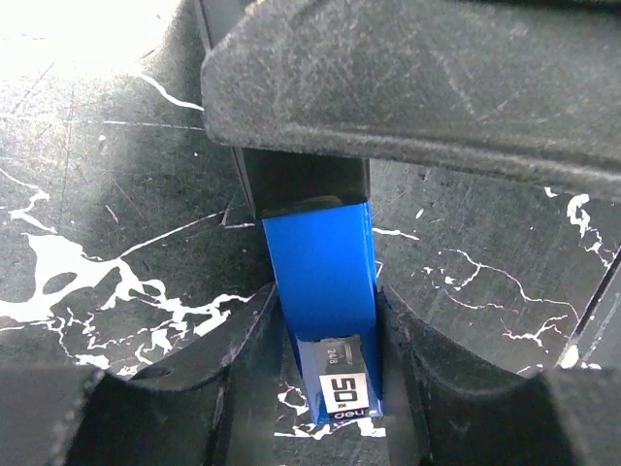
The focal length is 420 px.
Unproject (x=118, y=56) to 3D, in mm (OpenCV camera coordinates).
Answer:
(-52, -48, 116)

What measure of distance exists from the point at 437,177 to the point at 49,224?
0.434ft

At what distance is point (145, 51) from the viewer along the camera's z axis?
0.118 meters

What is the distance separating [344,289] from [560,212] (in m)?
0.142

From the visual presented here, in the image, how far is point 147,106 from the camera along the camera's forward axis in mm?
122

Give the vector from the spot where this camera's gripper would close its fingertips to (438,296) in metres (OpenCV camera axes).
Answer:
(0.050, 0.009, 0.032)

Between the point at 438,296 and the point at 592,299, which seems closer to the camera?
the point at 438,296

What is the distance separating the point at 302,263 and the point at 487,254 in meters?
0.113

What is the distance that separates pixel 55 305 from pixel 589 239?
0.236 meters

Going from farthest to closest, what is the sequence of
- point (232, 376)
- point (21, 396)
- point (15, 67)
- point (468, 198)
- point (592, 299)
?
1. point (592, 299)
2. point (468, 198)
3. point (15, 67)
4. point (232, 376)
5. point (21, 396)

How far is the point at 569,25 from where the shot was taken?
0.166 feet

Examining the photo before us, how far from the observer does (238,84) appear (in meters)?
0.059

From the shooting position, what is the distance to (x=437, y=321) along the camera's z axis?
184mm

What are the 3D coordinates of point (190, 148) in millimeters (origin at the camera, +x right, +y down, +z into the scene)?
(-36, -26, 129)

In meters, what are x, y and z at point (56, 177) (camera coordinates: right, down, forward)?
(-0.070, -0.015, 0.119)

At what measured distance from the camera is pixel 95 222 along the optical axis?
0.125 m

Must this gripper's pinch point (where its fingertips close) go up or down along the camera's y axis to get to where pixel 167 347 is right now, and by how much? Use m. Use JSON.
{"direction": "down", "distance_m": 0.019}

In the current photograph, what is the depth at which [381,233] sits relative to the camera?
162mm

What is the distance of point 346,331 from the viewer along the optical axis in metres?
0.116

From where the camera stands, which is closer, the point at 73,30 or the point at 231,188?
the point at 73,30

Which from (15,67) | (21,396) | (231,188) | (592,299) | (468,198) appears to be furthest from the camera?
(592,299)

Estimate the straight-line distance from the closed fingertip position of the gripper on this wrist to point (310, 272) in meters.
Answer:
0.042

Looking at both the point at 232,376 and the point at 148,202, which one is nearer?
the point at 232,376

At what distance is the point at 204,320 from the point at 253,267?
0.97 inches

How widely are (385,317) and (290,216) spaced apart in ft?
0.123

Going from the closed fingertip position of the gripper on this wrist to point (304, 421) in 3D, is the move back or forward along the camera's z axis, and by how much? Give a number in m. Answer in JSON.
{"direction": "forward", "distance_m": 0.023}

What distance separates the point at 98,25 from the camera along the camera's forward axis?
0.113 m
